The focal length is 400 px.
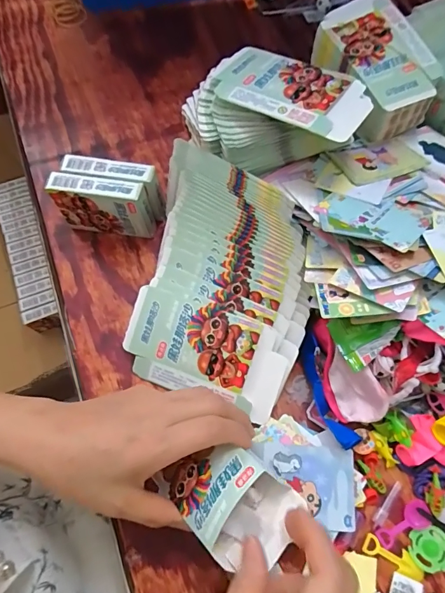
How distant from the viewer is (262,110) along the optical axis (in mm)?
360

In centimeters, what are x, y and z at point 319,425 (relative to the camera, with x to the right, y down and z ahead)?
(8.6, 11.4, 34.5)

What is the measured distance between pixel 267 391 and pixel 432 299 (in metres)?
0.157

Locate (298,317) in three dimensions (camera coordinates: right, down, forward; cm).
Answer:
(6.8, 1.9, 35.3)

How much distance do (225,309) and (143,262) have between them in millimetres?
120

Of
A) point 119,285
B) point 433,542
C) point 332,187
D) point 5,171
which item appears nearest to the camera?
point 433,542

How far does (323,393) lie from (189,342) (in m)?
0.126

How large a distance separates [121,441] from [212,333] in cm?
12.8

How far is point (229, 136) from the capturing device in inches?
14.90

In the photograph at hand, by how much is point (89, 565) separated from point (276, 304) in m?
0.286

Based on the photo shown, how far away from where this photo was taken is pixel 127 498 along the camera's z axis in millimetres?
269

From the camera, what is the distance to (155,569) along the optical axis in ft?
1.021

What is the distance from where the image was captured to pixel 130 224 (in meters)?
0.425

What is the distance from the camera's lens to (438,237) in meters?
0.329

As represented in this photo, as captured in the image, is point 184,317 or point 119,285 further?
point 119,285

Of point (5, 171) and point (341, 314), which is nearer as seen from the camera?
point (341, 314)

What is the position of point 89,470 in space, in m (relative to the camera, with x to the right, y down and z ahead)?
(-0.084, 0.111, 0.258)

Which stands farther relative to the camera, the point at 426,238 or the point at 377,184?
the point at 377,184

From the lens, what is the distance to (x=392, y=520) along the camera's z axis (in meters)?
0.311

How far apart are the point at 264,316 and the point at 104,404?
0.150m

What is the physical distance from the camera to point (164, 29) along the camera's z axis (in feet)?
1.977

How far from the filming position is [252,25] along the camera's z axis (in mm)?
617

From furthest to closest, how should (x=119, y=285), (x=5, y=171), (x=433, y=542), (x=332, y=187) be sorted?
1. (x=5, y=171)
2. (x=119, y=285)
3. (x=332, y=187)
4. (x=433, y=542)
